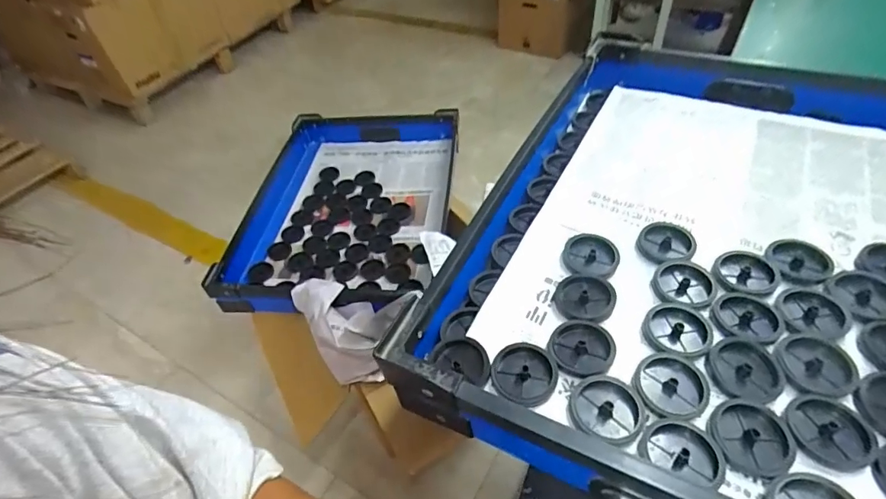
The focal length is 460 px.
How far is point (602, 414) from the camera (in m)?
0.349
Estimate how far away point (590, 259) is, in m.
0.456
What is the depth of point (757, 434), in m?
0.324
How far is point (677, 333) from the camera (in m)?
0.388
